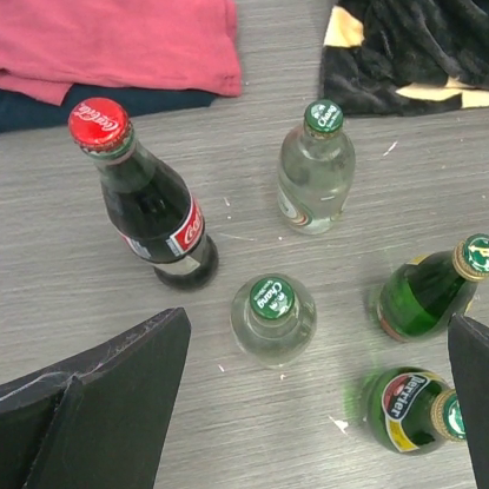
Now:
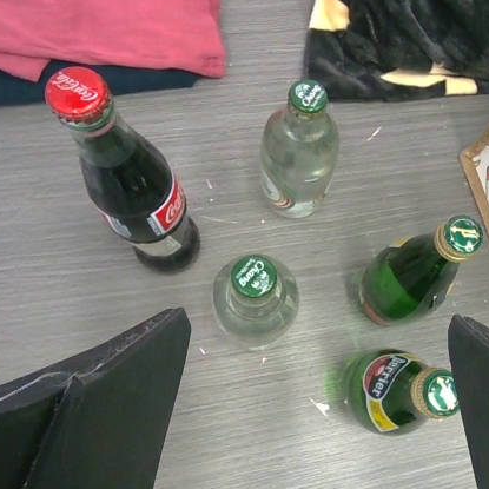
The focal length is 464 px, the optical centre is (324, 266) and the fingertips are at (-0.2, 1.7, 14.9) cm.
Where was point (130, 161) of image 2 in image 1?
[149, 186]
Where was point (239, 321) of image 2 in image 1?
[257, 339]
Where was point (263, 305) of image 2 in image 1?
[281, 326]
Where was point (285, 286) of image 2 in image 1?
[303, 307]
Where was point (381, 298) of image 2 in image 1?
[399, 315]
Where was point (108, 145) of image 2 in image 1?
[129, 171]
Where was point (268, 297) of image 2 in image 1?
[285, 318]
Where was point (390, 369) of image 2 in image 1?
[409, 389]
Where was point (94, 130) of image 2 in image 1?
[115, 158]
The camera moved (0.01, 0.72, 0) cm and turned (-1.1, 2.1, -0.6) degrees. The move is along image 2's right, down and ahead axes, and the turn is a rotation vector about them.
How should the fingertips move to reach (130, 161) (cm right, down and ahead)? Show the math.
Match in image 1: (149, 186)
Lens distortion: small
With the camera's turn undone = (149, 186) rotated by (1.1, -2.1, 0.6) degrees = (130, 174)
Shift in y = 174 - 161 = 13 px
Pixels from centre = 174 - 266 = -92 px
Depth = (focal length · move down - pixels from centre · move ahead) / shift = (464 · 0.72 - (-92) · 0) / 13 = (334.08 - 0) / 13 = 334.08 / 13 = 25.7 cm
Right of the camera = (x - centre x) · depth / focal length = (130 - 324) · 25.7 / 464 = -10.7 cm
Down from the camera = (y - centre y) · depth / focal length = (161 - 266) · 25.7 / 464 = -5.8 cm
From the fingertips = (right, down, depth) - fingertips = (-10.7, -5.8, 25.7) - (-0.2, 1.7, 14.9) = (-10.5, -7.5, 10.8) cm
Would the fingertips close on that exact spot? no
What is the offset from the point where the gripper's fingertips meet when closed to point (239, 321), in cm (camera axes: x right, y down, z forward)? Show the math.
Match in image 1: (257, 339)
Lens distortion: small
With the camera's turn undone = (257, 339) rotated by (1.1, -2.1, 0.6) degrees = (239, 330)
Shift in y = 330 - 321 = 9 px, too small to triangulate
Depth by eye ≈ 31.0 cm
Right of the camera = (x - centre x) · depth / focal length = (239 - 324) · 31.0 / 464 = -5.7 cm
Down from the camera = (y - centre y) · depth / focal length = (321 - 266) · 31.0 / 464 = 3.7 cm
From the fingertips = (right, down, depth) - fingertips = (-5.7, 3.7, 31.0) - (-0.2, 1.7, 14.9) = (-5.5, 2.0, 16.1) cm
Would the fingertips close on that exact spot? no
